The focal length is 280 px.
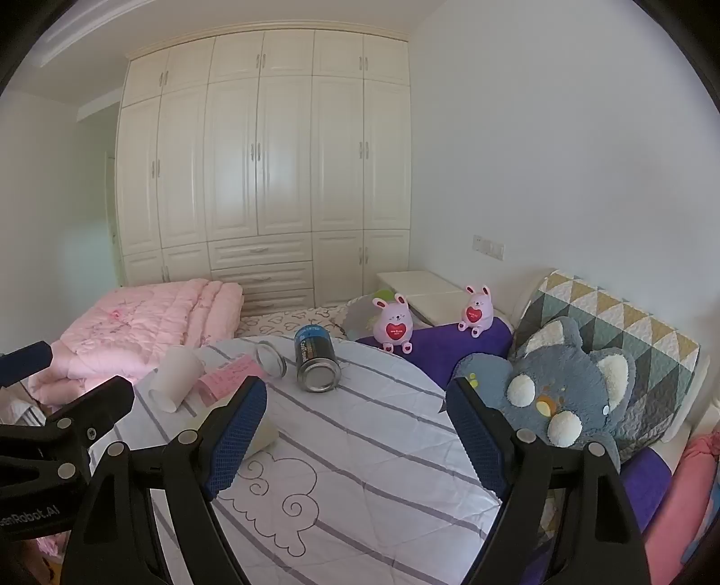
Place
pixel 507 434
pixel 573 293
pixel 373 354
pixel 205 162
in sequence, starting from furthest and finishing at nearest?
pixel 205 162 > pixel 573 293 > pixel 373 354 > pixel 507 434

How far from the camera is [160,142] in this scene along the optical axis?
1391mm

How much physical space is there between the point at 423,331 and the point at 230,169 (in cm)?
171.4

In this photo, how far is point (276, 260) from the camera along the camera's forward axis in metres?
1.97

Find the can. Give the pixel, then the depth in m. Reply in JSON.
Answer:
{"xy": [315, 360], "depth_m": 0.381}

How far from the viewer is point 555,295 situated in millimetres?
740

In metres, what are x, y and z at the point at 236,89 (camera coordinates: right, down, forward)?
(-0.850, -1.586, 1.408)

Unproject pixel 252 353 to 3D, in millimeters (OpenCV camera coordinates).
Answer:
(-191, 83, 494)

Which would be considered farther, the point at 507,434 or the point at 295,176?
the point at 295,176

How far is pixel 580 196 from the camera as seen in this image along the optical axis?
698 millimetres

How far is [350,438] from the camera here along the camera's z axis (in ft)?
1.04

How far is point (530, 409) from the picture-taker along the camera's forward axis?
0.58 metres

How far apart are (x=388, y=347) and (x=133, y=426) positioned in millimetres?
640

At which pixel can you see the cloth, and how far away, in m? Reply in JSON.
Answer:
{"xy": [360, 450], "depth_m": 0.299}

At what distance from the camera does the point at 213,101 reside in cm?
139.3

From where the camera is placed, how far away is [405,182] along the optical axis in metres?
2.00

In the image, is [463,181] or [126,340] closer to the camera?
[126,340]

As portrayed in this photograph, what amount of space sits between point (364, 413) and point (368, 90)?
2.22 metres

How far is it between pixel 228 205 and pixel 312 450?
1.91 meters

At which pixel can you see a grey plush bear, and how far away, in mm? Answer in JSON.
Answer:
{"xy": [562, 391], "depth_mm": 524}

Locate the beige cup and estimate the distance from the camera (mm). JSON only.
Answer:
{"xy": [263, 438], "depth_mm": 274}
